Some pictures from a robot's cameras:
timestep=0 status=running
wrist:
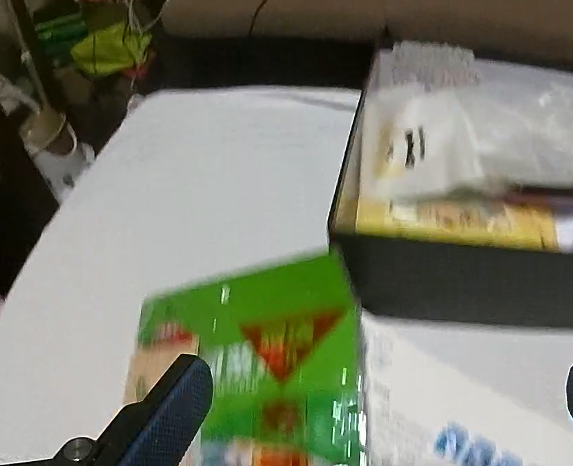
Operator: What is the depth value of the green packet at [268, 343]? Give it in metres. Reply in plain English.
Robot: Close to 0.303 metres.
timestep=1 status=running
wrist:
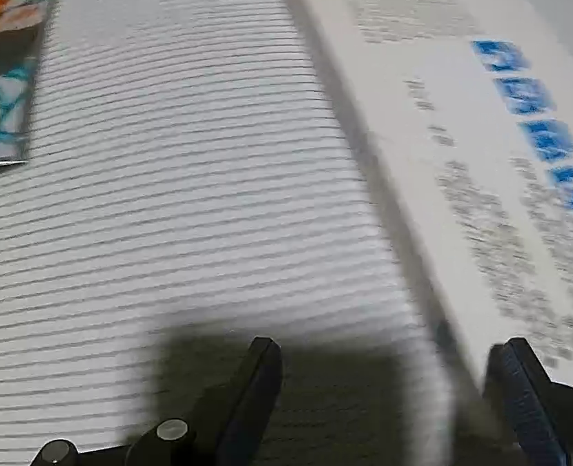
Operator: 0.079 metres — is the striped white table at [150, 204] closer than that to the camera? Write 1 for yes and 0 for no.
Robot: 0
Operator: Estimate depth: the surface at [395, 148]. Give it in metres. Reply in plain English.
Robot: Somewhere near 0.136 metres.
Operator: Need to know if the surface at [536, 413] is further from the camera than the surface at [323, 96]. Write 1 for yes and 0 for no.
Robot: 0
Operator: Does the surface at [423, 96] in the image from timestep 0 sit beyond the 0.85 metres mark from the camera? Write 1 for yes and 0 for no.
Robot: 0
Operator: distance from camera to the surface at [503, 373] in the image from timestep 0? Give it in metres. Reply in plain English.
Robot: That's 0.297 metres.
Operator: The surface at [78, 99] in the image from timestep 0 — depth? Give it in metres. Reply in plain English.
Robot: Its depth is about 1.419 metres.
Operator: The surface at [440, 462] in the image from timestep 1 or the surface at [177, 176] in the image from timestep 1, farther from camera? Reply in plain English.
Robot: It's the surface at [177, 176] in the image from timestep 1.
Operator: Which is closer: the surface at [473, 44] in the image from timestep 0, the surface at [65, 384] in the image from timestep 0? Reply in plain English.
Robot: The surface at [65, 384] in the image from timestep 0, by the look of it.
